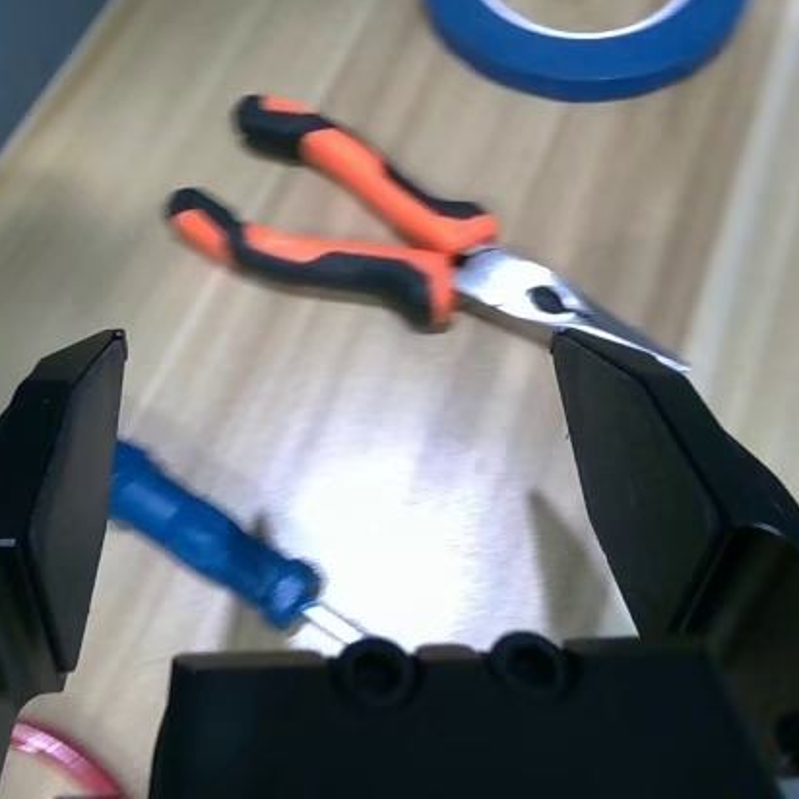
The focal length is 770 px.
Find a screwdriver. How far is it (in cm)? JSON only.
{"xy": [150, 503], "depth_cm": 19.8}
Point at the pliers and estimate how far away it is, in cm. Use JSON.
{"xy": [456, 264], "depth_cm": 23.3}
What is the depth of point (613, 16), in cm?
26.6
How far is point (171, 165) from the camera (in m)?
0.268
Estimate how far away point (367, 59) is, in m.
0.277
